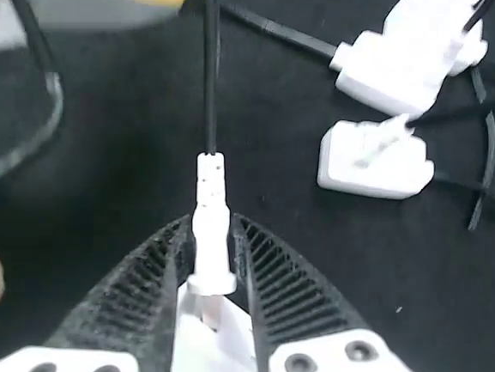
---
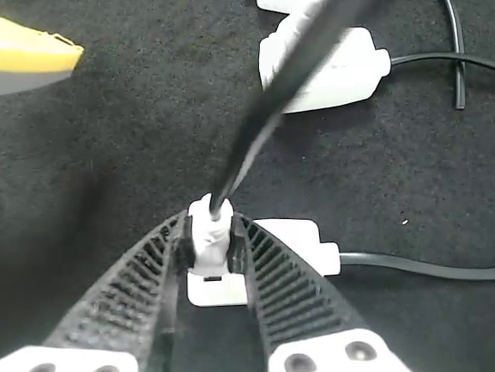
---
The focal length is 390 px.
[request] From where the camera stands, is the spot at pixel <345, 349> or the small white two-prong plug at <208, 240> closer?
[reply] The spot at pixel <345, 349>
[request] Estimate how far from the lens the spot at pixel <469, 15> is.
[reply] About 18.3 centimetres
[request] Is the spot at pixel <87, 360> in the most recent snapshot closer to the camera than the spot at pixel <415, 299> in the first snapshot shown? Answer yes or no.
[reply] Yes
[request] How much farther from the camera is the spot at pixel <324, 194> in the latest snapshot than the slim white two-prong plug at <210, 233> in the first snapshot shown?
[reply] 4.1 centimetres
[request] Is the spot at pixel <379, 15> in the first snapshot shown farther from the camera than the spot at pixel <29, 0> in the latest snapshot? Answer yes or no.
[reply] Yes
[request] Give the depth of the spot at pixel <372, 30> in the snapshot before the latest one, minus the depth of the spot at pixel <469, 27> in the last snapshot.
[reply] 4.7 centimetres
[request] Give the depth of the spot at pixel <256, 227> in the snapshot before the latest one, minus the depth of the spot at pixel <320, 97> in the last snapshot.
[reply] -4.0 centimetres
